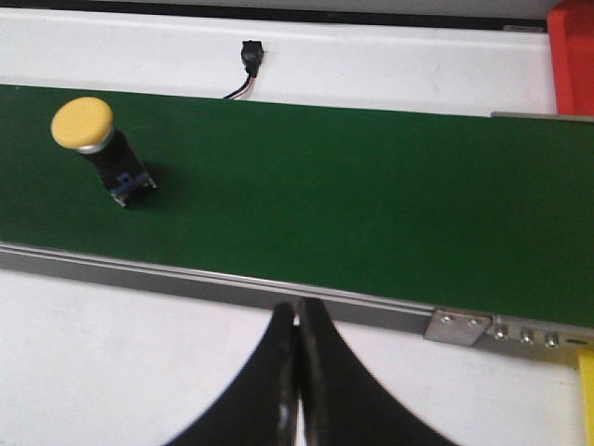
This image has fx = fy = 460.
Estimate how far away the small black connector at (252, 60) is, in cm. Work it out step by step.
Actual span ≈ 3.8 cm
Edges: (252, 41), (252, 77)
Span in the image = 77 - 41 = 36 px
Distance from the camera = focal length × actual span / span in the image = 460 × 3.8 / 36 = 48.6 cm
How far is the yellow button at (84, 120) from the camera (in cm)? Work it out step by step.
Actual span ≈ 3.5 cm
Edges: (51, 128), (112, 115)
Span in the image = √((112 - 51)² + (128 - 115)²) = 62 px
Distance from the camera = focal length × actual span / span in the image = 460 × 3.5 / 62 = 26.0 cm
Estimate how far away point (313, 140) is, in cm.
34.8
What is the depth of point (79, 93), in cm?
39.9
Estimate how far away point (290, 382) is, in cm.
7.9
